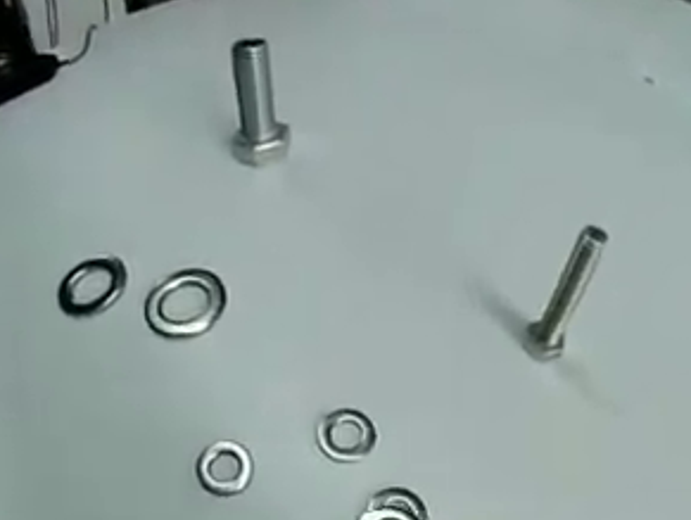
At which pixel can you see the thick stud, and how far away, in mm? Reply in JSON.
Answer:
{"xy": [255, 103], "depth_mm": 254}

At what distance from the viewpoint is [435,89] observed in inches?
13.22

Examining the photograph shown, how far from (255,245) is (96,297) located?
3.06 inches

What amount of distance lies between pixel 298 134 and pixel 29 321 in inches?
7.14

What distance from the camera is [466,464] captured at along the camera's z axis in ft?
0.509

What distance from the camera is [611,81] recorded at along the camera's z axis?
1.206 ft

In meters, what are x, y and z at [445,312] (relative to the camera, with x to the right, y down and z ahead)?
(0.040, 0.021, 0.200)

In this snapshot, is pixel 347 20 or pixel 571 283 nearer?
pixel 571 283

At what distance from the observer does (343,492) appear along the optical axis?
15.0 centimetres

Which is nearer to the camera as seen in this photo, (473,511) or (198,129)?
(473,511)

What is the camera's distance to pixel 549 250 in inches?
8.85

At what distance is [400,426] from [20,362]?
0.539ft

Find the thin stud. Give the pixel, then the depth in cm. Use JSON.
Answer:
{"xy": [561, 290], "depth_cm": 16.5}

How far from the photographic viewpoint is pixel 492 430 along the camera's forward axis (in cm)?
16.3

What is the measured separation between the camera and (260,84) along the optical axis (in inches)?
9.74

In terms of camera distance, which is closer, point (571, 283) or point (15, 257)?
point (571, 283)

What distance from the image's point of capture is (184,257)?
224 mm

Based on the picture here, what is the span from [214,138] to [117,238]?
9.3cm

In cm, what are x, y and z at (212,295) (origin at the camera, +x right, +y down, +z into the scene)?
(-5.6, 1.4, 20.6)
